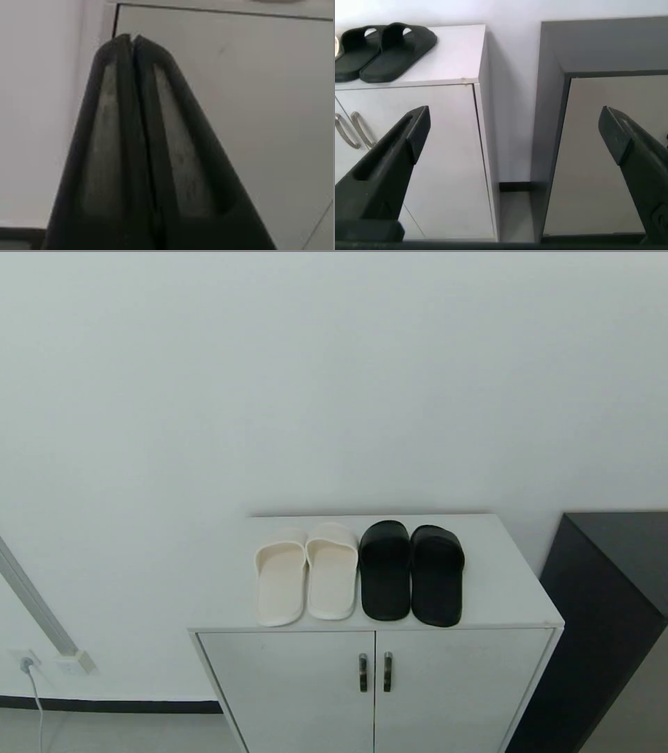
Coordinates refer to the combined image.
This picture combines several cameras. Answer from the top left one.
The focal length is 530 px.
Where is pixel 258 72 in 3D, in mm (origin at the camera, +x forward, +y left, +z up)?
(347, -57, 35)

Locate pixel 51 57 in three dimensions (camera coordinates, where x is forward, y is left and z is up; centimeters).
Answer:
(58.0, 13.0, 7.6)

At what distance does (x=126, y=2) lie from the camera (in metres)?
0.29

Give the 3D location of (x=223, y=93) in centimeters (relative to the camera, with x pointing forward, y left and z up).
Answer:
(35.5, -3.5, 2.2)

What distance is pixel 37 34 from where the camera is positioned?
557 millimetres

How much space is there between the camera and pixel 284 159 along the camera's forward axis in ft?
1.36

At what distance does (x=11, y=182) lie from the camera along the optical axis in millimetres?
713

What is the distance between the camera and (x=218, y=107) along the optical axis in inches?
14.32

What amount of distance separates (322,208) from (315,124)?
10.4 centimetres

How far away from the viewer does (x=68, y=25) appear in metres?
0.55

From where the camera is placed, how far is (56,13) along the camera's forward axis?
0.54 metres

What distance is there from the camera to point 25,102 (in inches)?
24.34

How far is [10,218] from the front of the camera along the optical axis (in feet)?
2.51
